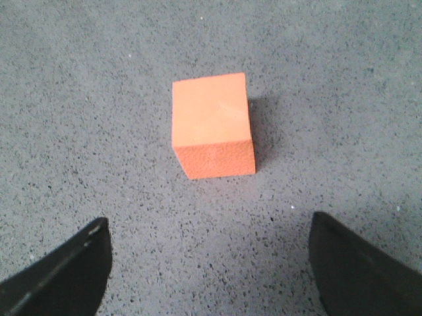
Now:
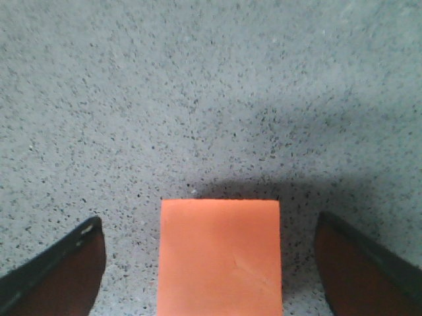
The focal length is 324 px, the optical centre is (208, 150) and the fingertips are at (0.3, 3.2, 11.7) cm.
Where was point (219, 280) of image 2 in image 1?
[209, 115]
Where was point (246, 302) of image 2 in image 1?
[226, 123]
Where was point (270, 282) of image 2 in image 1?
[240, 112]
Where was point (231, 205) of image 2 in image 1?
[215, 78]
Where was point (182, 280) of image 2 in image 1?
[186, 118]
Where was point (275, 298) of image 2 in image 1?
[244, 119]
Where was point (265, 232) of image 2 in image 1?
[236, 88]
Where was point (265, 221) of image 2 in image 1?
[236, 83]
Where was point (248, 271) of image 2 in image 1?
[227, 108]
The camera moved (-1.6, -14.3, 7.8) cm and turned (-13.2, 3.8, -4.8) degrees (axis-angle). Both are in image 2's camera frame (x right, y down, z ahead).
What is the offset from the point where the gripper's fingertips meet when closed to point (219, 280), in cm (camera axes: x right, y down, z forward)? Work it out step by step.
Same point in image 1: (209, 115)
Lens distortion: small
With the camera's turn undone = (209, 115) rotated by (13.2, -3.8, 4.8) degrees = (193, 35)
Shift in y = 35 - 280 = -245 px
Pixels from centre = 35 - 150 = -115 px
Depth = (focal length * move down - pixels from centre * move ahead) / shift = (324 * (-14.3) - (-115) * 7.8) / (-245) = (-4633.2 - (-897)) / (-245) = -3736.2 / (-245) = 15.2 cm
Right of the camera = (x - centre x) * depth / focal length = (219 - 208) * 15.2 / 324 = 0.5 cm
Down from the camera = (y - centre y) * depth / focal length = (280 - 150) * 15.2 / 324 = 6.1 cm
From the fingertips = (right, down, depth) - fingertips = (0.5, 6.1, 15.2) - (0.3, 3.2, 11.7) = (0.2, 2.9, 3.5) cm
Between the fingers? no
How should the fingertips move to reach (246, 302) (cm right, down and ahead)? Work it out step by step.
Same point in image 1: (226, 123)
Lens distortion: small
With the camera's turn undone = (226, 123) rotated by (13.2, -3.8, 4.8) degrees = (210, 46)
Shift in y = 46 - 302 = -256 px
Pixels from centre = 46 - 150 = -104 px
Depth = (focal length * move down - pixels from centre * move ahead) / shift = (324 * (-14.3) - (-104) * 7.8) / (-256) = (-4633.2 - (-811.2)) / (-256) = -3822 / (-256) = 14.9 cm
Right of the camera = (x - centre x) * depth / focal length = (246 - 208) * 14.9 / 324 = 1.7 cm
Down from the camera = (y - centre y) * depth / focal length = (302 - 150) * 14.9 / 324 = 7.0 cm
From the fingertips = (right, down, depth) - fingertips = (1.7, 7.0, 14.9) - (0.3, 3.2, 11.7) = (1.4, 3.8, 3.2) cm
Between the fingers? no
